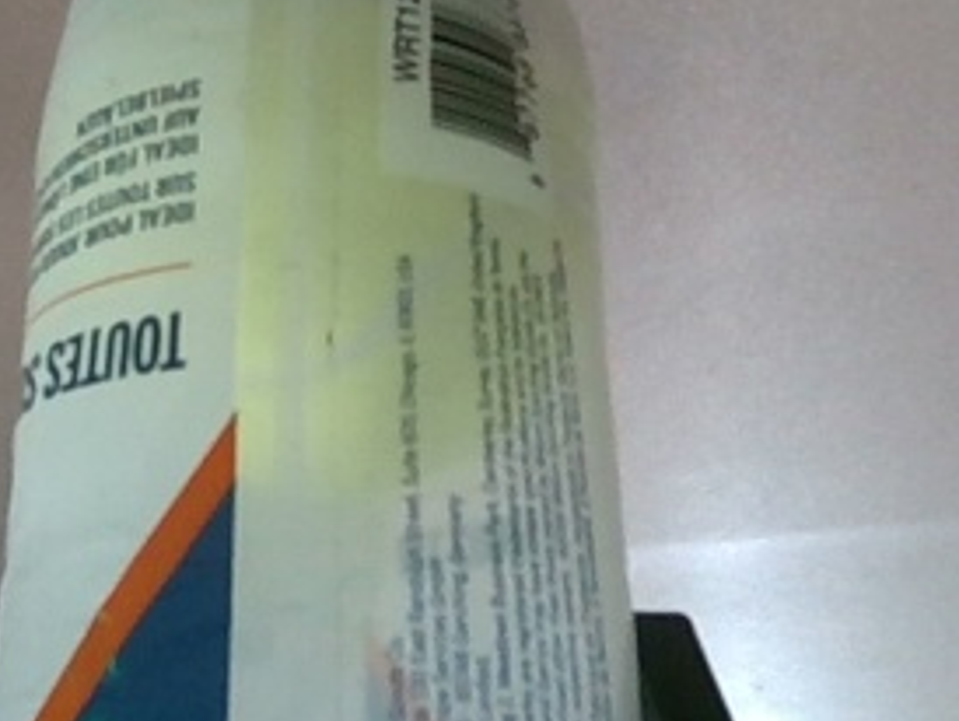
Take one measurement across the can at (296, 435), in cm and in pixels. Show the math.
Actual size ≈ 5.9 cm
Edges: (15, 435), (610, 435)
Size in the image = 610 - 15 = 595 px
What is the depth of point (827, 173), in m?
0.280
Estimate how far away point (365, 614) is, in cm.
11.1
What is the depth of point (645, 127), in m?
0.266
